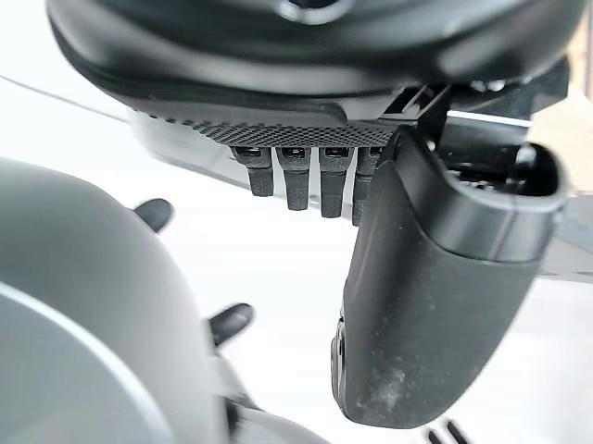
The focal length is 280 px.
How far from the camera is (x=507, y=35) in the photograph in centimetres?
4.0

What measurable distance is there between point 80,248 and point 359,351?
0.326ft

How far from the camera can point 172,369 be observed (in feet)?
0.351

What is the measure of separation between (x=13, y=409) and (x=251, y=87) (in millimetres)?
134

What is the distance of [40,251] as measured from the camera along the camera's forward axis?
0.278ft

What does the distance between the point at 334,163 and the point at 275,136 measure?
4.4 centimetres

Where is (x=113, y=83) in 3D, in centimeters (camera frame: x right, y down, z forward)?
(-3.7, -2.7, 5.2)

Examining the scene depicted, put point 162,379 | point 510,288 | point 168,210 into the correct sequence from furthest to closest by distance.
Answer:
point 168,210
point 162,379
point 510,288

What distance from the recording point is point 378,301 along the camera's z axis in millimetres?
63

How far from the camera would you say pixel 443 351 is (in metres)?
0.061

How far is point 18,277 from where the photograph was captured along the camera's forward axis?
0.076 m

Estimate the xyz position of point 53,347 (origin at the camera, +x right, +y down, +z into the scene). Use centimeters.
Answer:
(-8.1, 3.6, 8.6)

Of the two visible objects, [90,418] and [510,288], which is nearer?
[510,288]

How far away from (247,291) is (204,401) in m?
0.504

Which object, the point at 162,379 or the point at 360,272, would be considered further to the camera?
the point at 162,379

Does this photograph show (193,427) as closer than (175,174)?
Yes

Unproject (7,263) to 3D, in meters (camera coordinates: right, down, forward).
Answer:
(-0.087, 0.010, 0.078)

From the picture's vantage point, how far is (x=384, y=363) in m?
0.068

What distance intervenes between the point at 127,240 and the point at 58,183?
31 mm

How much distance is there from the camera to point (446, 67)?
0.146ft

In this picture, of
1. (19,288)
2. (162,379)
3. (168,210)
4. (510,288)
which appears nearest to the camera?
(510,288)

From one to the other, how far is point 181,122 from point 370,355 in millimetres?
73

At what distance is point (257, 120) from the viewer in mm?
66
